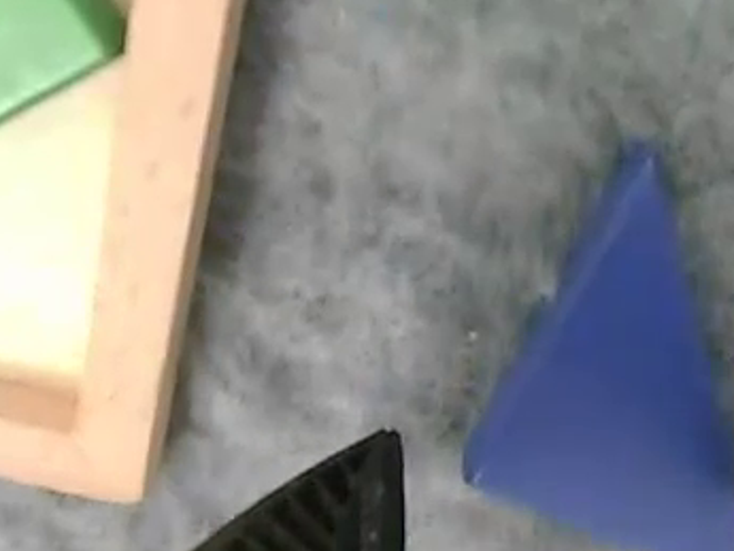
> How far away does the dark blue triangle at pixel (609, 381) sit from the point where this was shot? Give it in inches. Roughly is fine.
About 4 inches.
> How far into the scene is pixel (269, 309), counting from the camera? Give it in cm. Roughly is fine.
About 13 centimetres.
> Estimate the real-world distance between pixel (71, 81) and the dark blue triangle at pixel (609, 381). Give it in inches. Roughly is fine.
About 3 inches.
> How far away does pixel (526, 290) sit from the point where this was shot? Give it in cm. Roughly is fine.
About 12 centimetres.
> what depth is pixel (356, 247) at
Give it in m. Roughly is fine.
About 0.12 metres.
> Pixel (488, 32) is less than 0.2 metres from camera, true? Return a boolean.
True
